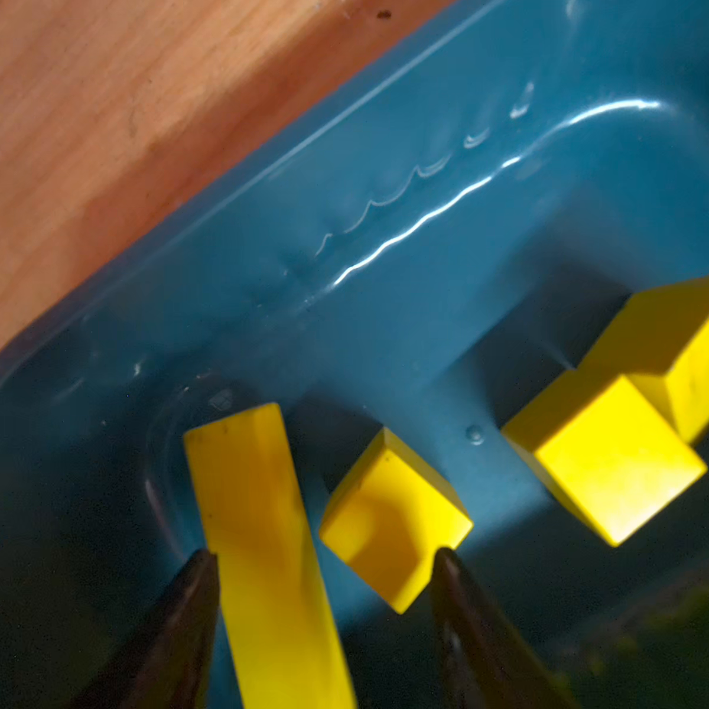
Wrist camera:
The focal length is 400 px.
Which is more near to the fingers, the yellow bar at pixel column 286, row 646 or the blue tray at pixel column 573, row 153?
A) the yellow bar
B) the blue tray
A) the yellow bar
